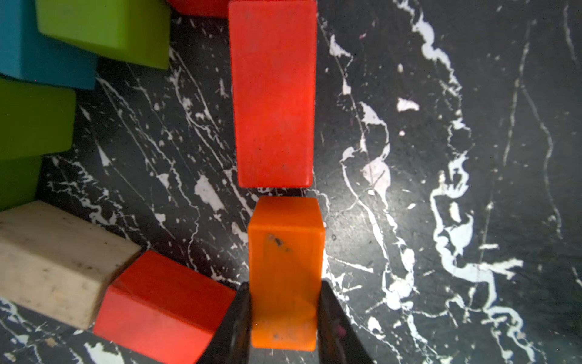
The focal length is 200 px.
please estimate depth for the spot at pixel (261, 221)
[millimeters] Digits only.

79

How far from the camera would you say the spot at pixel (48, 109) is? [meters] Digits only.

0.089

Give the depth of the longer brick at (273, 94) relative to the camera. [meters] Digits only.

0.070

